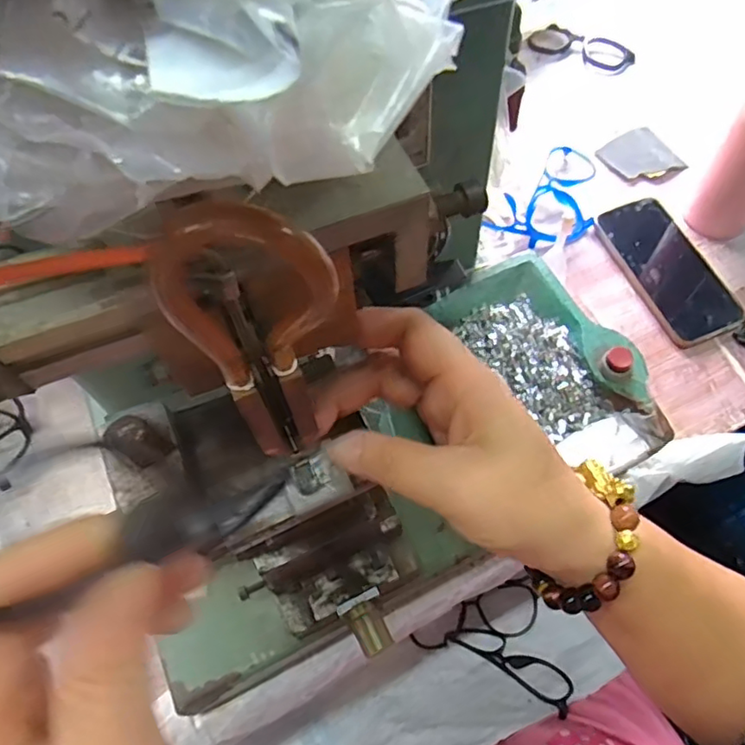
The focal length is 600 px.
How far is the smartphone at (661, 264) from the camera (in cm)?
56.6
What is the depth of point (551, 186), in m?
0.582
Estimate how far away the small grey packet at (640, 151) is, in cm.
64.0
